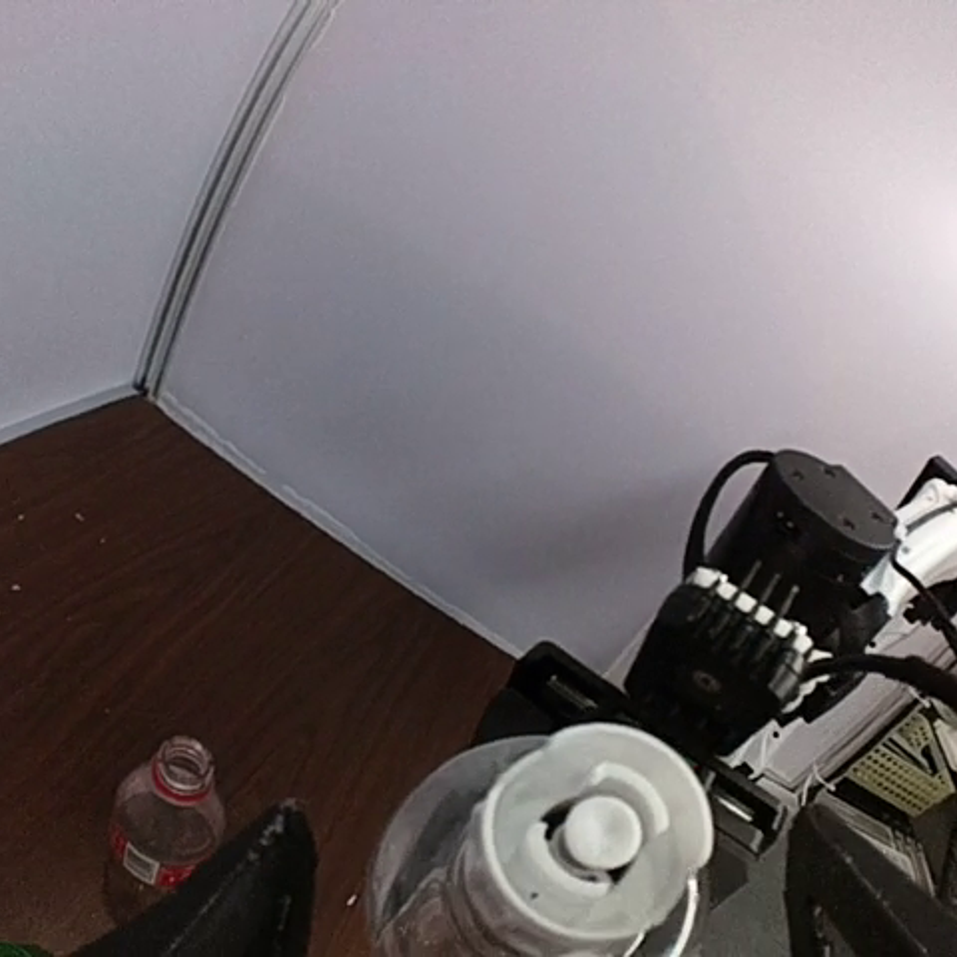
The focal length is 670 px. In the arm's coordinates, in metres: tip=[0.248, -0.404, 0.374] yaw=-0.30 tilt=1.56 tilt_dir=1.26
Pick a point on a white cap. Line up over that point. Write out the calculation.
White cap: at (577, 828)
Going straight down, the gripper lands at: (551, 846)
Error right in the image ≈ -0.004 m
Error up in the image ≈ -0.008 m (measured parallel to the ground, though from here the point appears above the landing spot)
Image right, in the arm's axes = (cos(yaw), sin(yaw)) = (cos(-0.30), sin(-0.30)) = (0.955, -0.296)
Image up, in the arm's axes = (-sin(yaw), cos(yaw)) = (0.296, 0.955)
Move = error right × image right + error up × image up = -0.004 × (0.955, -0.296) + (-0.008) × (0.296, 0.955) = (-0.006, -0.006) m
Target = tip + move = (0.248, -0.404) + (-0.006, -0.006) = (0.242, -0.410) m
Distance to move = √((-0.006)² + (-0.006)²) = 0.008 m
Lined up before moving (within 0.02 m)? 0.008 < 0.02, so yes
